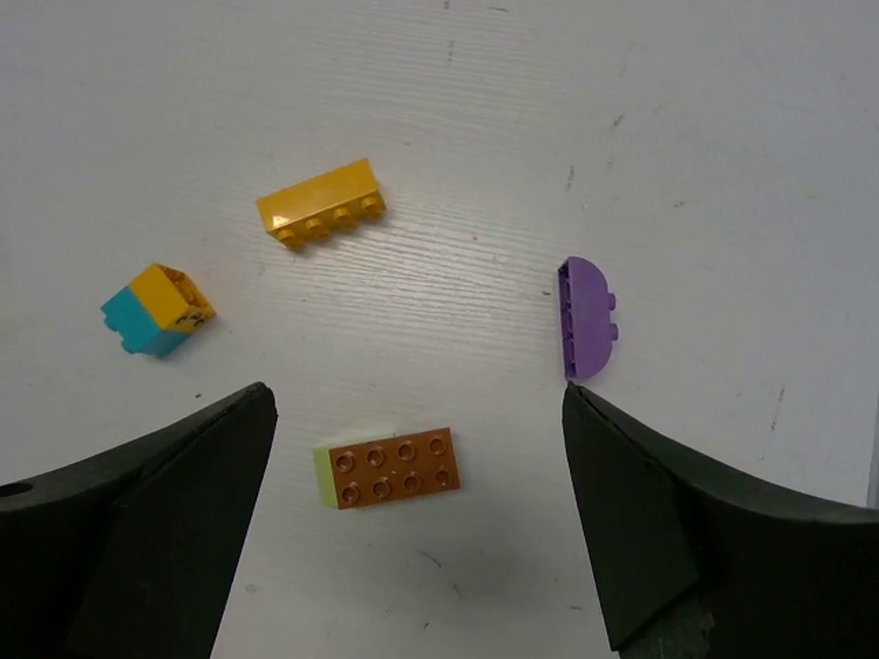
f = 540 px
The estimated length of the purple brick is 5.9 cm.
